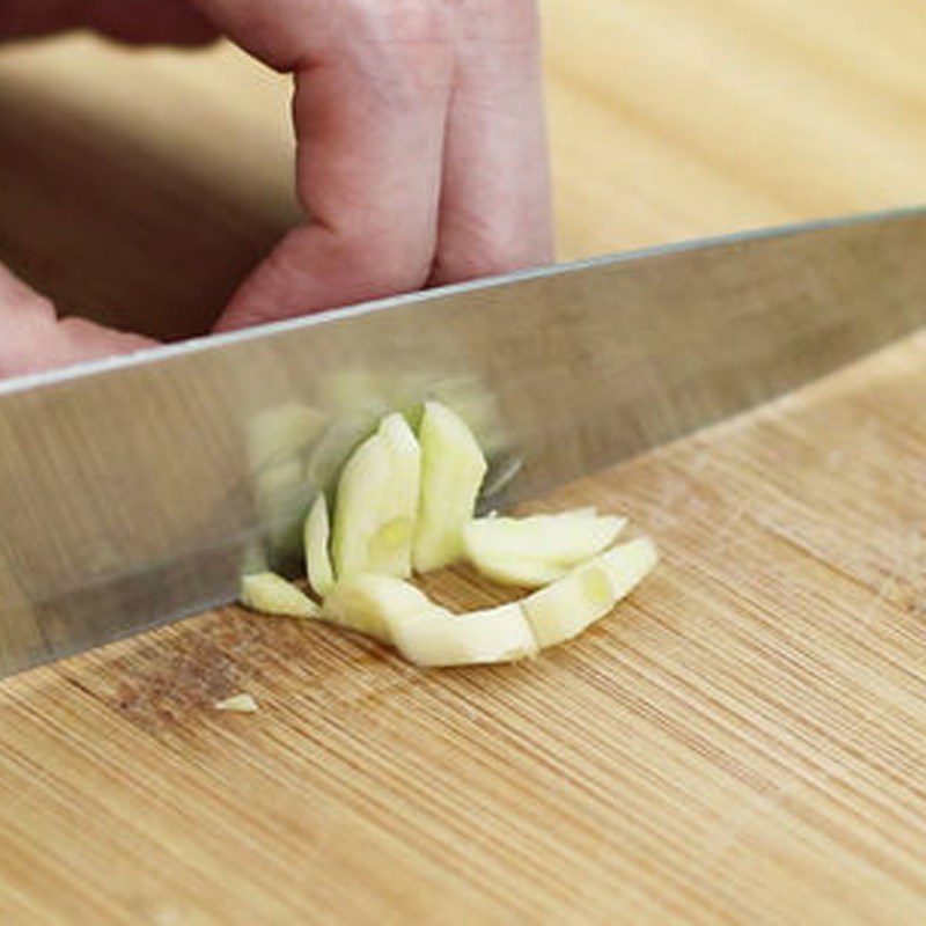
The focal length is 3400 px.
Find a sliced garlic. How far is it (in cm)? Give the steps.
Position in the image: (446, 486)
Edge pixels: (439, 568), (452, 411)
Span in the image = √((452 - 439)² + (568 - 411)²) = 158 px
True span ≈ 1.7 cm
Depth = focal length · true span / span in the image = 3400 · 1.7 / 158 = 36.6 cm
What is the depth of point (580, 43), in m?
0.48
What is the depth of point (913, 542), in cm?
37.8
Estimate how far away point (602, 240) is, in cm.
43.4
